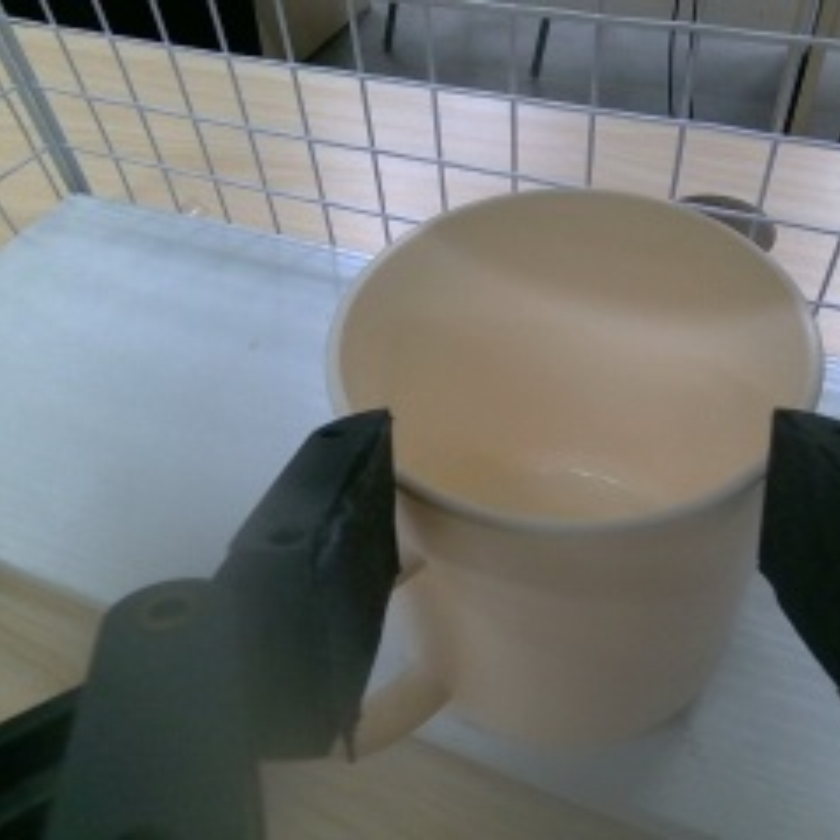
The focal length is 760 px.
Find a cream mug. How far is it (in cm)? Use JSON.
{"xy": [579, 337], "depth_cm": 18.6}
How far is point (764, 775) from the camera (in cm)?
16.5
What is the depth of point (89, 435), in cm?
23.5
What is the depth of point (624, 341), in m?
0.18
